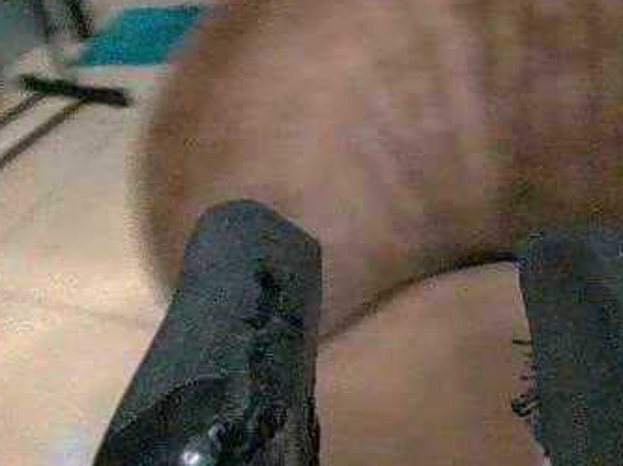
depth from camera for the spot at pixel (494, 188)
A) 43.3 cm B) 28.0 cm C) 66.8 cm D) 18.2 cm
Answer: C
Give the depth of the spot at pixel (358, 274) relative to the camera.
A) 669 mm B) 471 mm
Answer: A
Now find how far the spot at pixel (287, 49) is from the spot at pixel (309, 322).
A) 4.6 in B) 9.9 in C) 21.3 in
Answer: C
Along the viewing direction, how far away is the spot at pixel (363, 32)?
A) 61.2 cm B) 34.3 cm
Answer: A
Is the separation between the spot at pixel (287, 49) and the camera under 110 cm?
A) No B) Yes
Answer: B
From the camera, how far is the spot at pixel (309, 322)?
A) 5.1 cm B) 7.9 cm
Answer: B
